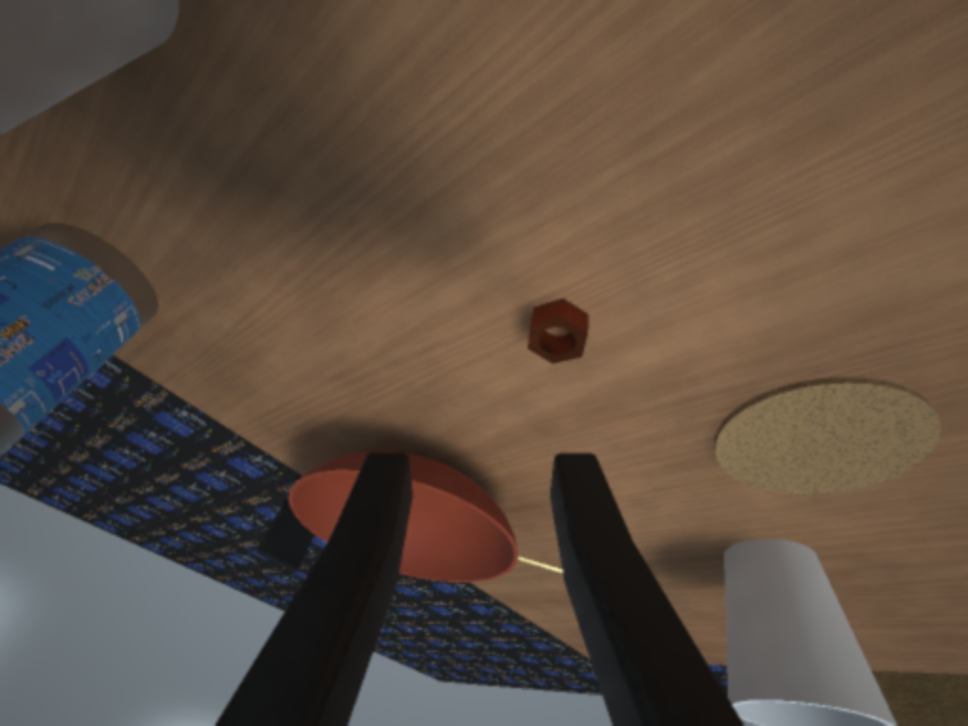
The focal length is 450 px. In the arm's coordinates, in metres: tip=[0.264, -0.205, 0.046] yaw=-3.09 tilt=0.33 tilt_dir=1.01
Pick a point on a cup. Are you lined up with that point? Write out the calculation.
Cup: at (793, 643)
Where the gripper would land: (536, 232)
Offset right in the picture ≈ 0.177 m
Offset up in the picture ≈ -0.207 m
Picture right, in the arm's axes = (cos(yaw), sin(yaw)) = (cos(-3.09), sin(-3.09)) = (-0.999, -0.052)
Picture up, in the arm's axes = (-sin(yaw), cos(yaw)) = (0.052, -0.999)
Move = offset right · picture right + offset up · picture up = 0.177 · (-0.999, -0.052) + (-0.207) · (0.052, -0.999) = (-0.188, 0.198) m
Target = tip + move = (0.264, -0.205) + (-0.188, 0.198) = (0.076, -0.007) m
Distance to move = √((-0.188)² + 0.198²) = 0.273 m
Lined up (within 0.02 m)? 0.273 ≥ 0.02, so no
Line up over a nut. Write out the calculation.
Nut: at (556, 343)
Where the gripper would land: (536, 232)
Offset right in the picture ≈ 0.015 m
Offset up in the picture ≈ -0.054 m
Picture right, in the arm's axes = (cos(yaw), sin(yaw)) = (cos(-3.09), sin(-3.09)) = (-0.999, -0.052)
Picture up, in the arm's axes = (-sin(yaw), cos(yaw)) = (0.052, -0.999)
Move = offset right · picture right + offset up · picture up = 0.015 · (-0.999, -0.052) + (-0.054) · (0.052, -0.999) = (-0.018, 0.053) m
Target = tip + move = (0.264, -0.205) + (-0.018, 0.053) = (0.246, -0.152) m
Distance to move = √((-0.018)² + 0.053²) = 0.056 m
Lined up to begin with (within 0.02 m)? 0.056 ≥ 0.02, so no
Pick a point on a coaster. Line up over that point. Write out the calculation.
Coaster: at (827, 435)
Where the gripper would land: (536, 232)
Offset right in the picture ≈ 0.155 m
Offset up in the picture ≈ -0.093 m
Picture right, in the arm's axes = (cos(yaw), sin(yaw)) = (cos(-3.09), sin(-3.09)) = (-0.999, -0.052)
Picture up, in the arm's axes = (-sin(yaw), cos(yaw)) = (0.052, -0.999)
Move = offset right · picture right + offset up · picture up = 0.155 · (-0.999, -0.052) + (-0.093) · (0.052, -0.999) = (-0.160, 0.085) m
Target = tip + move = (0.264, -0.205) + (-0.160, 0.085) = (0.104, -0.120) m
Distance to move = √((-0.160)² + 0.085²) = 0.181 m
Lined up to begin with (within 0.02 m)? 0.181 ≥ 0.02, so no
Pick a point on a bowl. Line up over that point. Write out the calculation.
Bowl: at (433, 522)
Where the gripper would land: (536, 232)
Offset right in the picture ≈ -0.062 m
Offset up in the picture ≈ -0.278 m
Picture right, in the arm's axes = (cos(yaw), sin(yaw)) = (cos(-3.09), sin(-3.09)) = (-0.999, -0.052)
Picture up, in the arm's axes = (-sin(yaw), cos(yaw)) = (0.052, -0.999)
Move = offset right · picture right + offset up · picture up = -0.062 · (-0.999, -0.052) + (-0.278) · (0.052, -0.999) = (0.047, 0.281) m
Target = tip + move = (0.264, -0.205) + (0.047, 0.281) = (0.311, 0.076) m
Distance to move = √(0.047² + 0.281²) = 0.285 m
Lined up to begin with (within 0.02 m)? 0.285 ≥ 0.02, so no
